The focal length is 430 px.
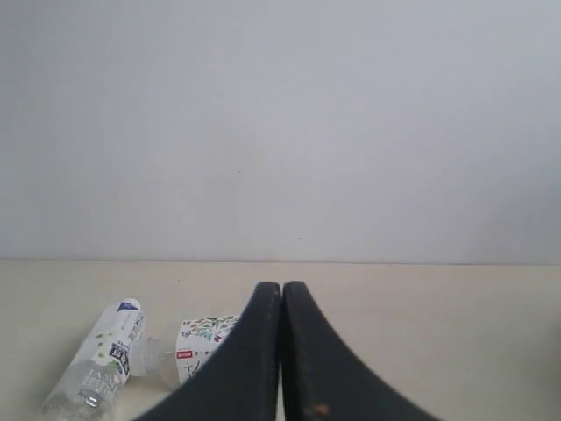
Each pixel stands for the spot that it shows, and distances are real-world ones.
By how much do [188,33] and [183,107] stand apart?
10.8 cm

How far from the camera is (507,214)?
0.66 m

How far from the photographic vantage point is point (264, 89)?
651mm

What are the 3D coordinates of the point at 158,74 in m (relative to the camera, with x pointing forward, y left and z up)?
(0.655, 0.182, 0.181)

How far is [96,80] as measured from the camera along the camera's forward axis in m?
0.67

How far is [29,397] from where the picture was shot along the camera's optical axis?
481 mm

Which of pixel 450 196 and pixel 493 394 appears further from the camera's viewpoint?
pixel 450 196

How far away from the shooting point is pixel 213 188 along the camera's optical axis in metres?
0.72

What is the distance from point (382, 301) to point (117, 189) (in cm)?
46.5

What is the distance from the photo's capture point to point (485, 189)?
655mm

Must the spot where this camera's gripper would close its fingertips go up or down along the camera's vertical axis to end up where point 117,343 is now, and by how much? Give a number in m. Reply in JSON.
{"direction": "down", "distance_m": 0.129}

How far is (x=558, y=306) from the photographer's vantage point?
0.58m

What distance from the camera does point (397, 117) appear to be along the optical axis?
641mm

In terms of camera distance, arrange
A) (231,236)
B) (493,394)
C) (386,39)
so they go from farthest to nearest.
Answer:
(231,236) → (386,39) → (493,394)

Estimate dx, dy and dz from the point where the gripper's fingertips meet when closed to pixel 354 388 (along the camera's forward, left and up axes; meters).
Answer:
(-0.051, -0.010, 0.003)

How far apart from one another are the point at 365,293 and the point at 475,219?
209 mm

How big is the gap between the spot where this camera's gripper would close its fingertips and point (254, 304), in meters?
0.02

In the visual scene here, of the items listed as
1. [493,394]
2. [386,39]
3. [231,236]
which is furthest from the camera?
[231,236]

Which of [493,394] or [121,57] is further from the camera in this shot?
[121,57]

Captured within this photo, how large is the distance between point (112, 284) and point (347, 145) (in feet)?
1.44

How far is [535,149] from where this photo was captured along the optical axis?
0.62 meters

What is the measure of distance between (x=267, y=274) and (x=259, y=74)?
317mm

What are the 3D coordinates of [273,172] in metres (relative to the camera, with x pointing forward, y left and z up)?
(0.697, 0.008, 0.035)

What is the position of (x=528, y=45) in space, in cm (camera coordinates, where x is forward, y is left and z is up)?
(57.3, -32.7, 19.5)

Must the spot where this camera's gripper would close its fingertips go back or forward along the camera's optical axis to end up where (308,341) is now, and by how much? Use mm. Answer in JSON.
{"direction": "back", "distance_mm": 35}

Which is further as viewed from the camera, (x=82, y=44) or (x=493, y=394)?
(x=82, y=44)

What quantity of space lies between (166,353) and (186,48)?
422 mm
